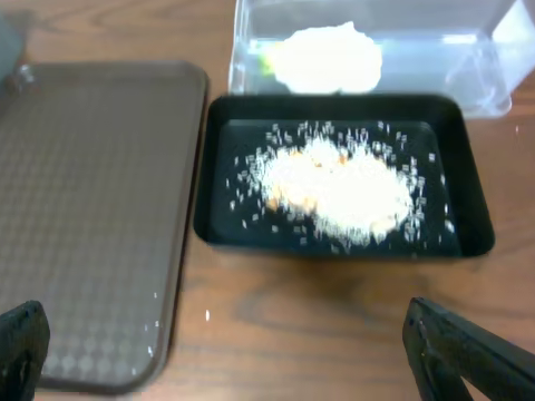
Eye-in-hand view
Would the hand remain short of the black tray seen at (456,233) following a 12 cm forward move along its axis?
yes
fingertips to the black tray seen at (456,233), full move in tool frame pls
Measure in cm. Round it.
right 23 / down 11 / forward 24
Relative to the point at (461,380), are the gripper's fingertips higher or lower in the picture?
higher
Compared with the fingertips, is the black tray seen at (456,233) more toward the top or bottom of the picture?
top
